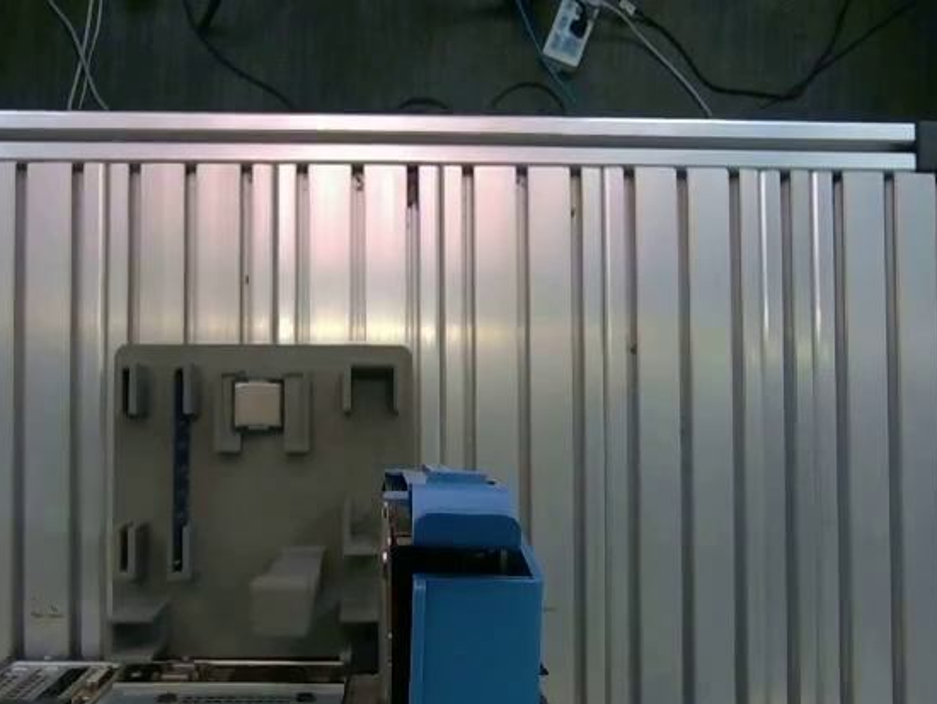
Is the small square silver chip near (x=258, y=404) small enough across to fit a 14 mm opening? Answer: No.
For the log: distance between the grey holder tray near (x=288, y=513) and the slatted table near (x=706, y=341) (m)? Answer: 0.329 m.
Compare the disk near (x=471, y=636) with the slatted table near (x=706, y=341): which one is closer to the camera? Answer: The disk.
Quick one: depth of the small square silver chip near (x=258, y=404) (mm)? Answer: 465 mm.
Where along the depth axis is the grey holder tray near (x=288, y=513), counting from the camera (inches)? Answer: 18.6 in.
